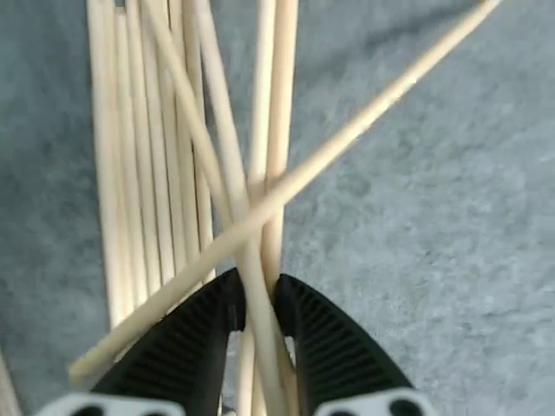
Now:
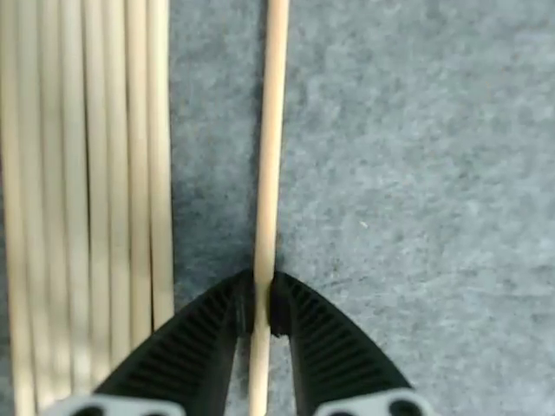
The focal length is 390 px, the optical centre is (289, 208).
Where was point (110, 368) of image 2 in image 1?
hidden
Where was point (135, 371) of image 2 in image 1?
on the gripper
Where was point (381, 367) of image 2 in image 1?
on the gripper
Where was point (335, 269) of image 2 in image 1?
hidden
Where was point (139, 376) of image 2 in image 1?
on the gripper
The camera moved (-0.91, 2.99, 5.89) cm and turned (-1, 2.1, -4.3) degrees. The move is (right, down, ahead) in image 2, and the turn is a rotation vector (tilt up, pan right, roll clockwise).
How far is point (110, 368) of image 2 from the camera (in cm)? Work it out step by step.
Match in image 1: hidden, so can't triangulate
Depth by eye ≈ 13.9 cm
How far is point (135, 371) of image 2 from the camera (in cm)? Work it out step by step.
Match in image 1: it moves with the camera, so can't triangulate
Depth by eye ≈ 8.4 cm
